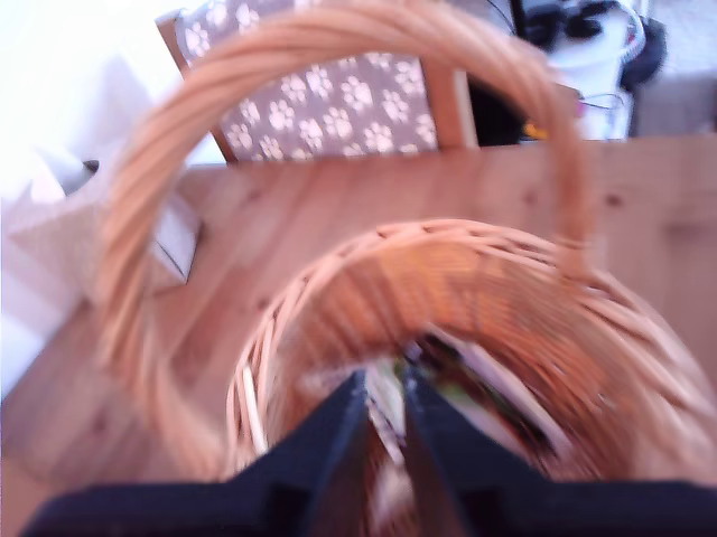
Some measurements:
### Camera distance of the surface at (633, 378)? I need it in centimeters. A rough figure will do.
19

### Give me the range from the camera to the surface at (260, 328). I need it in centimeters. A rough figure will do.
26

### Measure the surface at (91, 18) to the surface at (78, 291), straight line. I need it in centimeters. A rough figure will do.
30

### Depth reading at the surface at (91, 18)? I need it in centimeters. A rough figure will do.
56

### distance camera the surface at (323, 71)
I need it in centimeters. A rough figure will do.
51

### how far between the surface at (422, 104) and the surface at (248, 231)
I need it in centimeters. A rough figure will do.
22

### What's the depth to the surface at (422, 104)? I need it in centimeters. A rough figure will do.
48

